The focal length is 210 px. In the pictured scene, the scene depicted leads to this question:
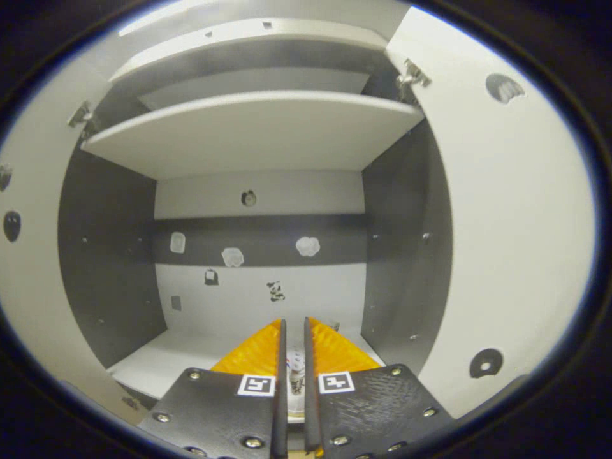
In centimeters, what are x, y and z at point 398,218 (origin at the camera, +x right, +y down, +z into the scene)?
(14.6, -1.9, 30.1)

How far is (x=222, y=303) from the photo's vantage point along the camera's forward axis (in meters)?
0.407

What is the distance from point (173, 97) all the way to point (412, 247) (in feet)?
1.842

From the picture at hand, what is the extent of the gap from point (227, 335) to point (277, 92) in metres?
0.535

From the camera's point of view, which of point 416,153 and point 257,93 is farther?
point 416,153

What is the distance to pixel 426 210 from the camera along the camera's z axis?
0.736 feet

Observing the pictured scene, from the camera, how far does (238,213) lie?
1.377ft

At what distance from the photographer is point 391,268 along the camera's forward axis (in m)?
0.322

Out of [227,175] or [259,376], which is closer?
[259,376]

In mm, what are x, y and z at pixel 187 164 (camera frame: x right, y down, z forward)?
(-230, -148, 334)

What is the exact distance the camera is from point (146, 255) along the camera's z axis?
362 mm

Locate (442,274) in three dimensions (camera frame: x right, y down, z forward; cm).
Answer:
(15.6, 5.6, 19.1)

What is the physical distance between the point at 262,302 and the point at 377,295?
245 millimetres

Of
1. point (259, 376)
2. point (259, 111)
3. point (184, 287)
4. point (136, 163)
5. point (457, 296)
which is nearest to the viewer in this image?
point (259, 376)

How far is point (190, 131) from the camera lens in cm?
21.8

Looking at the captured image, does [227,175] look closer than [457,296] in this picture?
No

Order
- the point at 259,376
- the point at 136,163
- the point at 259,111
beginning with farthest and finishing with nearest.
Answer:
1. the point at 136,163
2. the point at 259,111
3. the point at 259,376

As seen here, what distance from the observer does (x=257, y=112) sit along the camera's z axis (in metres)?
0.201

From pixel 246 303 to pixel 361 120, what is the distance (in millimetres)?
442

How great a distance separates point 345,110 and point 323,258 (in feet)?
1.060

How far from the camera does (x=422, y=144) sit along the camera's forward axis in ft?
0.678

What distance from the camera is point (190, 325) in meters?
0.397

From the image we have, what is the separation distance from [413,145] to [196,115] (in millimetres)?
280
